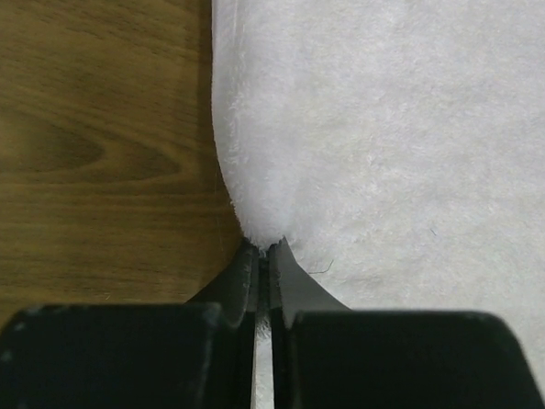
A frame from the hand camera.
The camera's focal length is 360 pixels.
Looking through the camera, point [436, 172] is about 160mm away.
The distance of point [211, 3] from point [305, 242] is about 96mm.
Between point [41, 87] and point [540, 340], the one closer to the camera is point [41, 87].
